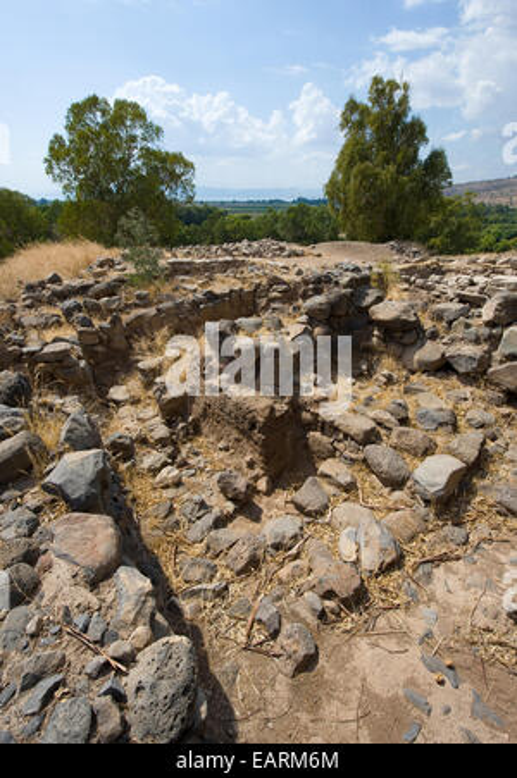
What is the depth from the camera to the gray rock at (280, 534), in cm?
299.6
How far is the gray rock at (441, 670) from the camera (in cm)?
216.0
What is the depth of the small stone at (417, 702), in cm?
200.5
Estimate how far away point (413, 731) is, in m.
1.87
